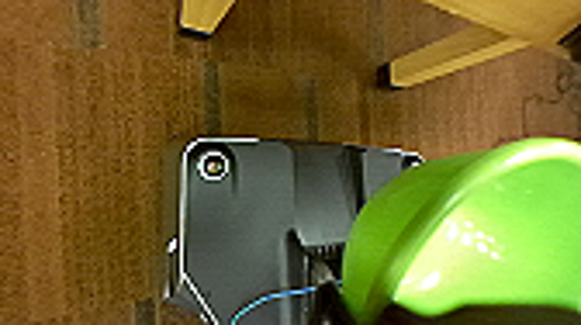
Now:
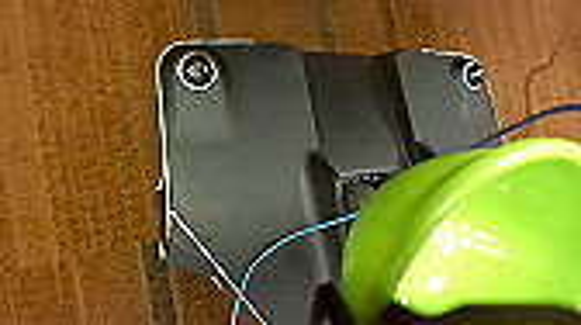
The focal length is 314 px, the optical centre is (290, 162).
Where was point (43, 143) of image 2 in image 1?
[62, 214]
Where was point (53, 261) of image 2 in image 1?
[59, 316]
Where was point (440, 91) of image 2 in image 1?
hidden
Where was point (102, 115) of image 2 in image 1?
[115, 191]
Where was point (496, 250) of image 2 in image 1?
moved
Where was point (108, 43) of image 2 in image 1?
[128, 129]
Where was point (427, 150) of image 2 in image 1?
hidden
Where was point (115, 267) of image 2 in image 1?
[111, 321]
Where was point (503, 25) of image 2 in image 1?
[455, 121]
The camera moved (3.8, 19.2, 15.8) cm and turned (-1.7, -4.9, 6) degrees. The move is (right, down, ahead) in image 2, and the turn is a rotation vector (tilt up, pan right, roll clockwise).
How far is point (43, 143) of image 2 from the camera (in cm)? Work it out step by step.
In image 1: (62, 214)
Lens distortion: small
With the camera's turn undone = (62, 214) rotated by (1.7, 4.9, -6) degrees = (107, 223)
Shift in y = 223 - 143 = 80 px
Pixels from centre = 223 - 162 = 61 px
Depth = (focal length * move down - pixels from centre * move ahead) / shift = (314 * 19.2 - 61 * 15.8) / 80 = (6028.8 - 963.8) / 80 = 5065 / 80 = 63.3 cm
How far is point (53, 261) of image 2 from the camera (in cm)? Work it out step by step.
In image 1: (59, 316)
Lens distortion: small
With the camera's turn undone = (59, 316) rotated by (1.7, 4.9, -6) degrees = (116, 317)
Shift in x = 116 - 53 = 63 px
Pixels from centre = 116 - 290 = -174 px
Depth = (focal length * move right - pixels from centre * move ahead) / shift = (314 * 3.8 - (-174) * 15.8) / 63 = (1193.2 - (-2749.2)) / 63 = 3942.4 / 63 = 62.6 cm
